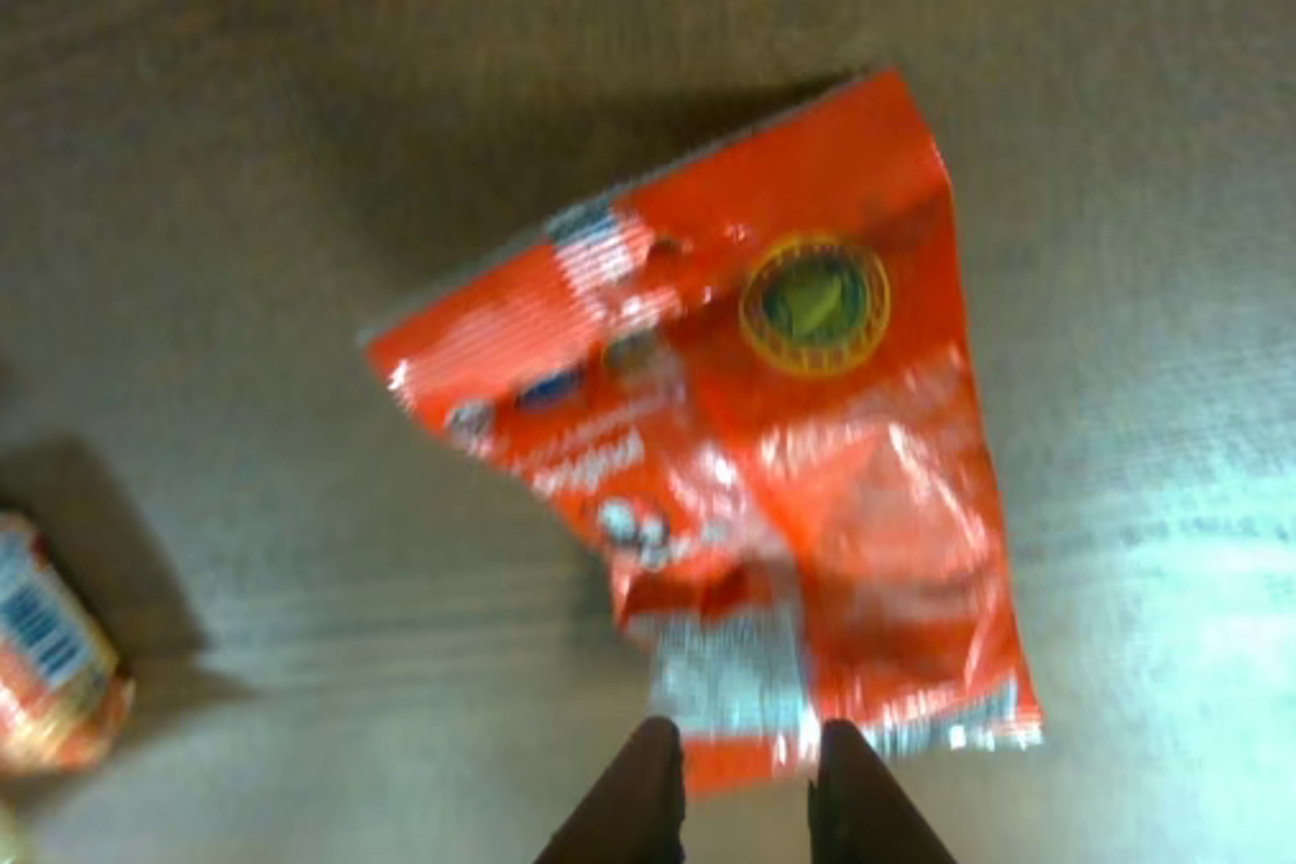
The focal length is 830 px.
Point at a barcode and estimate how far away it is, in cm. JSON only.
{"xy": [44, 635], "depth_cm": 22.5}
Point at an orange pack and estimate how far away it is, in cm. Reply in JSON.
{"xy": [691, 359], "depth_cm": 14.5}
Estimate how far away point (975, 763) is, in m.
0.24
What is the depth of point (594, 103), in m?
0.17
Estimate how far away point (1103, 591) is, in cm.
20.8
